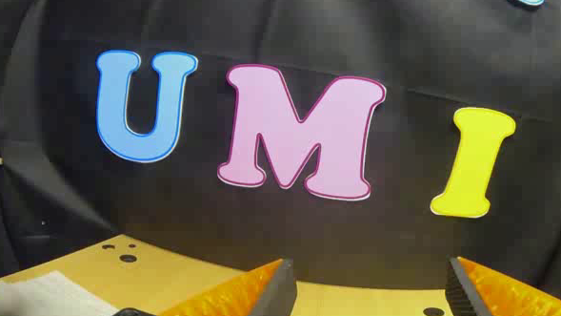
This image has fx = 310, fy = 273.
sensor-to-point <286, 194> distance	0.758 meters
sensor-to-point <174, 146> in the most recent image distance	0.785 meters
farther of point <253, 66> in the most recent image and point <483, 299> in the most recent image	point <253, 66> in the most recent image
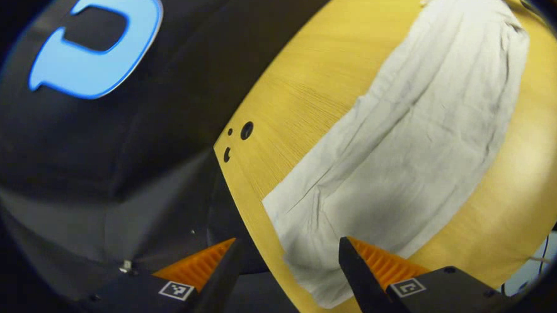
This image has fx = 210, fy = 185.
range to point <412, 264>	0.084 meters
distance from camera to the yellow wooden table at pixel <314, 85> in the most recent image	0.368 meters
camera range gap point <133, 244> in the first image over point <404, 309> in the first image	0.262 meters
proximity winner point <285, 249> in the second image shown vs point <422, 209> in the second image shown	point <422, 209> in the second image shown
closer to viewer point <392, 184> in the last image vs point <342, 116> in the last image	point <392, 184> in the last image
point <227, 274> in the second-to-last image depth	0.854 meters
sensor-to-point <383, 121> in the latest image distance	0.229 meters
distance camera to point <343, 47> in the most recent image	0.335 meters
